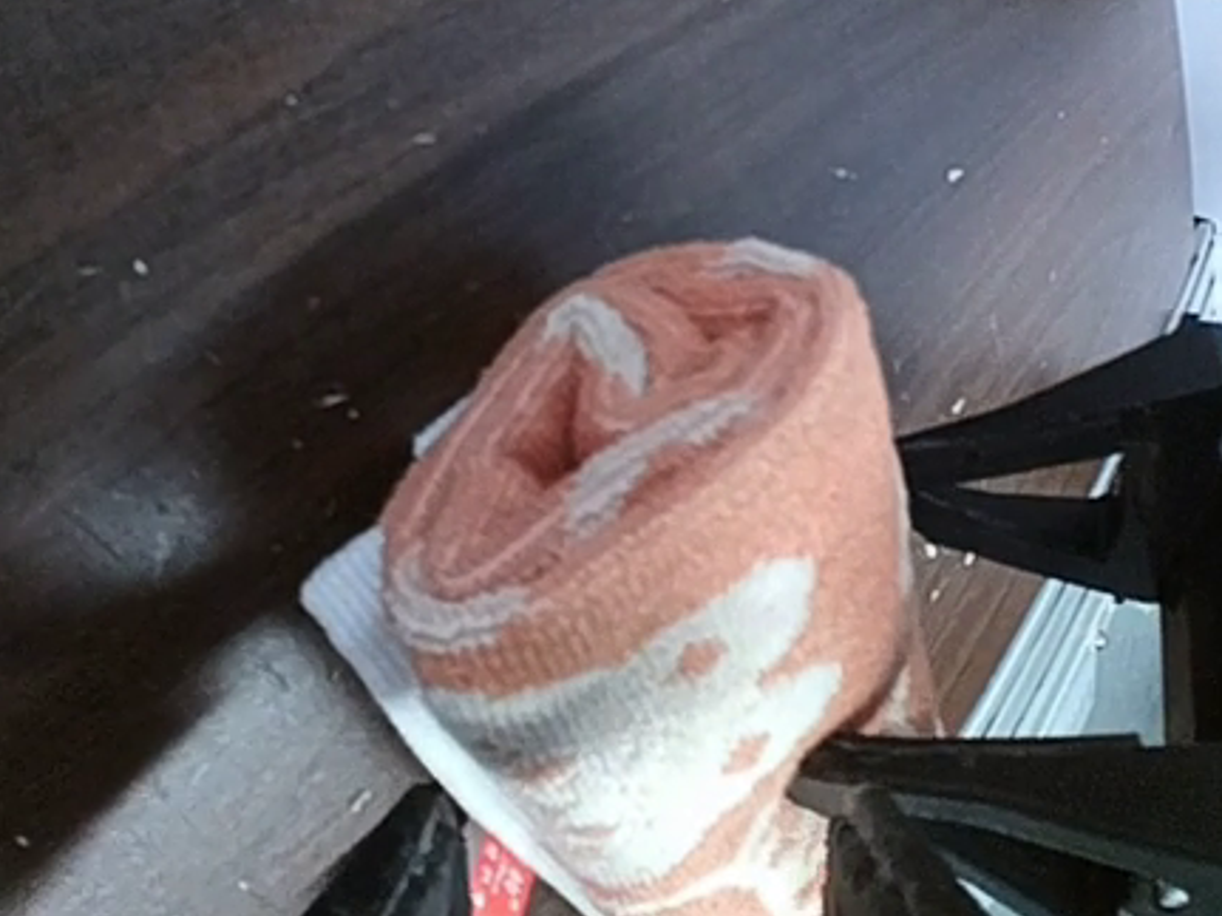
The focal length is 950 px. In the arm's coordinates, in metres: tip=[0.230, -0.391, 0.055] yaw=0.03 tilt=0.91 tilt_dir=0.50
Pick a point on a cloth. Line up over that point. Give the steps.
Cloth: pixel (636, 565)
Spot straight below the gripper: (571, 795)
Offset right in the image ≈ 0.001 m
Offset up in the image ≈ 0.030 m
Image right, in the arm's axes = (cos(yaw), sin(yaw)) = (cos(0.03), sin(0.03)) = (1.000, 0.030)
Image up, in the arm's axes = (-sin(yaw), cos(yaw)) = (-0.030, 1.000)
Move = offset right × image right + offset up × image up = 0.001 × (1.000, 0.030) + 0.030 × (-0.030, 1.000) = (0.000, 0.030) m
Target = tip + move = (0.230, -0.391) + (0.000, 0.030) = (0.230, -0.361) m
Distance to move = √(0.000² + 0.030²) = 0.030 m
Lined up before the move (within 0.02 m)? 0.030 ≥ 0.02, so no
